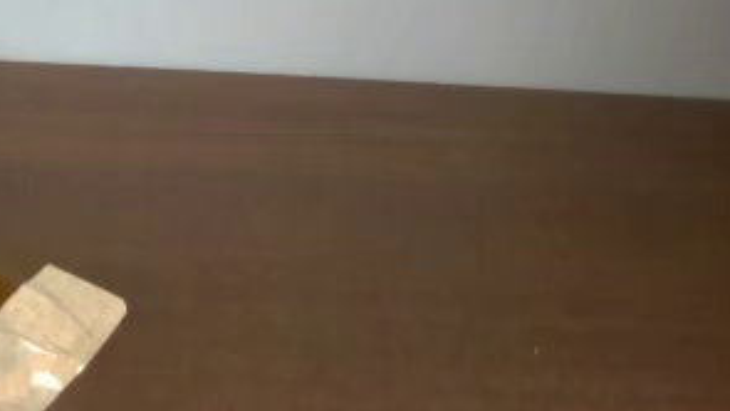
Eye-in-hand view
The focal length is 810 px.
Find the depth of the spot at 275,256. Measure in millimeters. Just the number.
423

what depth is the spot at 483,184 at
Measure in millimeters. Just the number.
530

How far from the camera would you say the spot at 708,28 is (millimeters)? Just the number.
696

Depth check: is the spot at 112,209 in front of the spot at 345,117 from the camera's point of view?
Yep

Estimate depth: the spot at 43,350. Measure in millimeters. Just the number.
311

